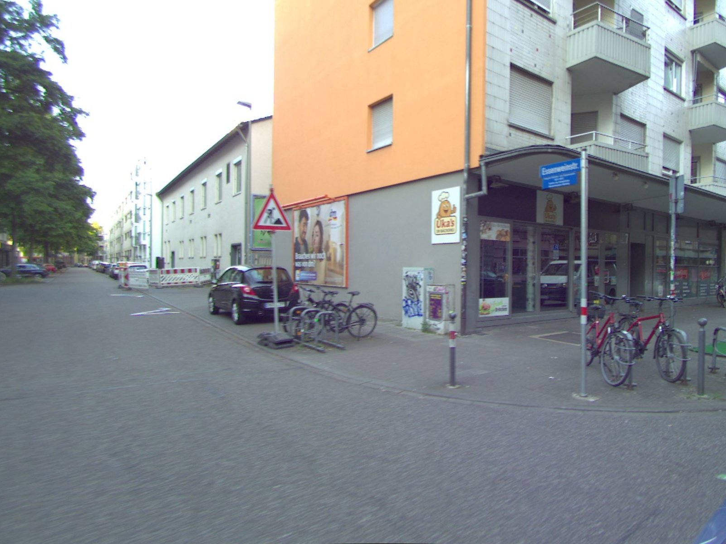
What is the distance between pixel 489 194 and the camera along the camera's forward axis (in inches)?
395

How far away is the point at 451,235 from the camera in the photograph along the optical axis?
10103 millimetres

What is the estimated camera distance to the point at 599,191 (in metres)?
12.3

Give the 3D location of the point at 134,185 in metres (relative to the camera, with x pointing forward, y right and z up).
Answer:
(59.20, -29.25, 10.72)

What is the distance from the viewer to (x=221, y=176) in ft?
93.3

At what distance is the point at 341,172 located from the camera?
13.9m

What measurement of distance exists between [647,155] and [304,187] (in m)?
11.2

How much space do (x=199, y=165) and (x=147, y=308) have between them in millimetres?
21533

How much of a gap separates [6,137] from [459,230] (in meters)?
17.0

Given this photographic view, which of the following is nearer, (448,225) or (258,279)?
(448,225)

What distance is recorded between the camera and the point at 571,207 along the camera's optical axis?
12.0 metres

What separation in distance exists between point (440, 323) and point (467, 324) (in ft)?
1.96

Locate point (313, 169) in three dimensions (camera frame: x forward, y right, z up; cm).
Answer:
(1545, -167, 337)

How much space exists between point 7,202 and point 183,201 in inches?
463

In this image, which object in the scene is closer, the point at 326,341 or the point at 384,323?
the point at 326,341

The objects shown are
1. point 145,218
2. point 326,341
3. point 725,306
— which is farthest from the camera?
point 145,218

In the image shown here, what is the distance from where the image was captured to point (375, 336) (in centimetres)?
922

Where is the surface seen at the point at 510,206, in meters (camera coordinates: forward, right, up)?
(10.39, 3.45, 1.49)

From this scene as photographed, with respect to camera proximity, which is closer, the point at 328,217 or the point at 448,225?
the point at 448,225

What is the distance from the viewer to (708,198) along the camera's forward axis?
13.7 meters

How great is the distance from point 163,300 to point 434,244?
40.3ft

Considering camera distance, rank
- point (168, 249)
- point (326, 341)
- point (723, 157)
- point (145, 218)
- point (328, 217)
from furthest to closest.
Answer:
point (145, 218), point (168, 249), point (723, 157), point (328, 217), point (326, 341)

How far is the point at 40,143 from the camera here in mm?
19076
